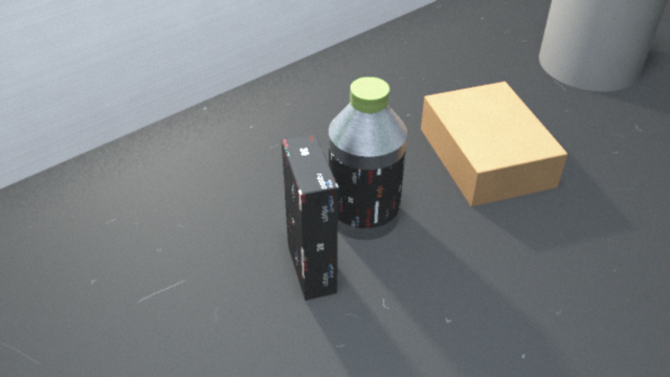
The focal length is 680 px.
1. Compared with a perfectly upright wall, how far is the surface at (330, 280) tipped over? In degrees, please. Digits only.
0
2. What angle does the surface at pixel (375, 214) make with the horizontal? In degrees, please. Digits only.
90
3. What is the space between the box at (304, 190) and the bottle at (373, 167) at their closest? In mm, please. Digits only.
21
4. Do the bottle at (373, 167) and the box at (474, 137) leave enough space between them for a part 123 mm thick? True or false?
false
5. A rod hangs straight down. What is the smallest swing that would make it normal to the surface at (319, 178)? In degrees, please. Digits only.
0
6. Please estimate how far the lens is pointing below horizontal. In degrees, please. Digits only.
43
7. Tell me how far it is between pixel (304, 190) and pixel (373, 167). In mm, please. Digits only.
89
